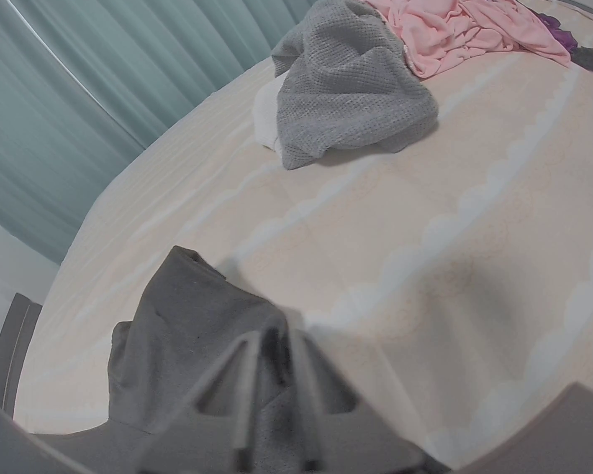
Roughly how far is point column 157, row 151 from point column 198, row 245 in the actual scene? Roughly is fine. Approx. 628 millimeters.
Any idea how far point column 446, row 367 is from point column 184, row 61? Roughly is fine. Approx. 1419 millimeters.
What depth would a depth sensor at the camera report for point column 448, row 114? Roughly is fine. Approx. 144 millimeters.
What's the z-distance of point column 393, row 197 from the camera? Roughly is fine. Approx. 128 millimeters.
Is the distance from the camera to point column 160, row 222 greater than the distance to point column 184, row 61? No.
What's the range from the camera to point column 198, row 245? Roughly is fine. Approx. 186 millimeters.
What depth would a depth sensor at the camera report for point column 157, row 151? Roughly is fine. Approx. 598 millimeters.
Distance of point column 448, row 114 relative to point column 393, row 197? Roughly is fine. Approx. 102 millimeters.
